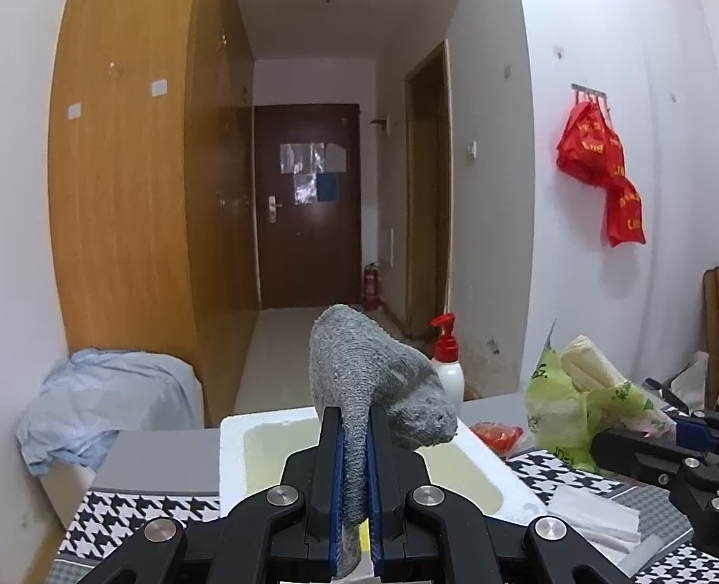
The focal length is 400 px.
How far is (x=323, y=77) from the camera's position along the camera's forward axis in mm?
3555

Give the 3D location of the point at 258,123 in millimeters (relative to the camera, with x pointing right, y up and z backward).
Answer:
(-979, 1662, -3546)

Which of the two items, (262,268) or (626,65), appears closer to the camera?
(626,65)

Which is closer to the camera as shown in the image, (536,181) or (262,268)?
(536,181)

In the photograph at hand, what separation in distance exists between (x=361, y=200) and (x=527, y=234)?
2.618 meters

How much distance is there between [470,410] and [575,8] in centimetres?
174.5

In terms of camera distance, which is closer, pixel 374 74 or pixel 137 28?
pixel 137 28

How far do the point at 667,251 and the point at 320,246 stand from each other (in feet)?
10.069

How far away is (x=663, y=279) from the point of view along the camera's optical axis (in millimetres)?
1572

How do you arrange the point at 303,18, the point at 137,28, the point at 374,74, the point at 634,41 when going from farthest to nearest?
the point at 374,74 > the point at 303,18 > the point at 634,41 > the point at 137,28

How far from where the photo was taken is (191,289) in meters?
1.350

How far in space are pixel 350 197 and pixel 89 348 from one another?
2.980 meters

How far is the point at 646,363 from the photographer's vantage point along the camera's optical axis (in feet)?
5.458

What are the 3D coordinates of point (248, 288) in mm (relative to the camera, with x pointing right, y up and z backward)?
(-883, 33, -3079)

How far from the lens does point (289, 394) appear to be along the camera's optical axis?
2.202m

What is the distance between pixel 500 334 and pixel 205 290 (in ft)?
4.267

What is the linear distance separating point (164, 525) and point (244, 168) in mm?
3291

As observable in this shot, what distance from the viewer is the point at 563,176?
135.9 centimetres

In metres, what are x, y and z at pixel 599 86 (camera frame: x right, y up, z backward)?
(1.024, 0.895, -1.301)

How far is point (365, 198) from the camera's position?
3886 millimetres

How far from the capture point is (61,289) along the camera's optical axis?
1230mm

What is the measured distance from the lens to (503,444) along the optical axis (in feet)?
1.530

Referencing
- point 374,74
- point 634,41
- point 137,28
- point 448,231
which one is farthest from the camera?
point 374,74
